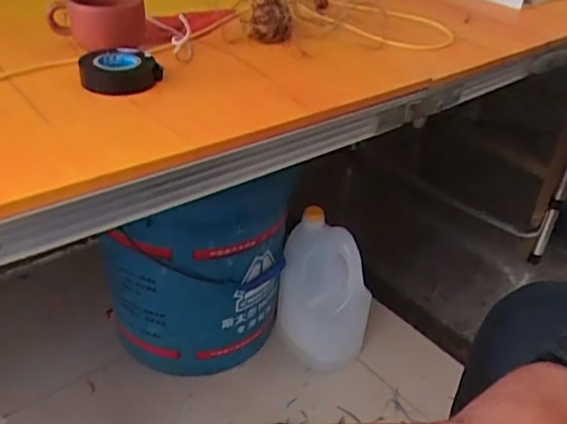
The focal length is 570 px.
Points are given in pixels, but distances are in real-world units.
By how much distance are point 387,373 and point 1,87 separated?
0.680 meters

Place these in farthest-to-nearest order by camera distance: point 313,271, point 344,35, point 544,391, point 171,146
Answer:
point 313,271
point 344,35
point 171,146
point 544,391

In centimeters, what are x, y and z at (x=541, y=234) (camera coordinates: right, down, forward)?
(49.5, 4.2, 109.6)

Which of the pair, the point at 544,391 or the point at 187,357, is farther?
the point at 187,357

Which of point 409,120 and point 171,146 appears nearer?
point 171,146

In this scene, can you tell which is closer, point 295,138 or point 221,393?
point 295,138

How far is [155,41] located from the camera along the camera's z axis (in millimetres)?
535

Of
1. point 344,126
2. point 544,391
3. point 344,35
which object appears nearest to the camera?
point 544,391

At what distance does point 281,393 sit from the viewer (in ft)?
2.813

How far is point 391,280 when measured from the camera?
1109mm

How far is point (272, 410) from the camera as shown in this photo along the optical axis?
0.843 m

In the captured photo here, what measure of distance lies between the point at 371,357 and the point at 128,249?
0.424 meters

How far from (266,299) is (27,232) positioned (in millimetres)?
538

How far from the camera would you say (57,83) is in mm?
446

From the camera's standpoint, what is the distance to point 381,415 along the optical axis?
846 millimetres

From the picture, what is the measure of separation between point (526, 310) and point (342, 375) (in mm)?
536

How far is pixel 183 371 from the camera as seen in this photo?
86.0cm

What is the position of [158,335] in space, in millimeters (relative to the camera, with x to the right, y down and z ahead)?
(-178, 175, 809)

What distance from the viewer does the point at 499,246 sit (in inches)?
43.61

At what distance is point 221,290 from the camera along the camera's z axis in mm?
773

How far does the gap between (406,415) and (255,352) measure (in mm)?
243

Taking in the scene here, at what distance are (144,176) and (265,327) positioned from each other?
1.882 feet

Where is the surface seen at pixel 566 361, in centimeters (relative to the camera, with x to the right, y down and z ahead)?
(12.3, 6.5, 24.8)
